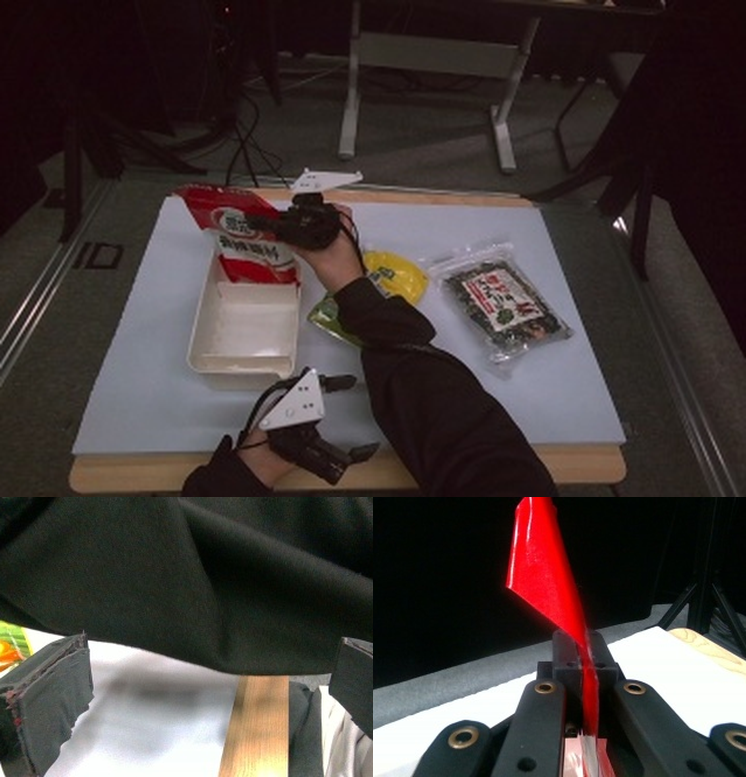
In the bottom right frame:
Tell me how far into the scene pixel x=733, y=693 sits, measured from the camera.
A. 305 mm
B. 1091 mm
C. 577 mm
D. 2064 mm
A
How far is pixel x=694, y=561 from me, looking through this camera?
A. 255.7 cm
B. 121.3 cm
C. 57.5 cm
B
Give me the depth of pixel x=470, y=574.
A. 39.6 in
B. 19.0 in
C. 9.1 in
A
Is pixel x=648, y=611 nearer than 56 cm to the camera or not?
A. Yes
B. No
B
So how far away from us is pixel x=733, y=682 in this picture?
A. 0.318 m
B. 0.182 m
A
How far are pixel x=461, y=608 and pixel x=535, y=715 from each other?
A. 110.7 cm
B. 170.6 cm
A
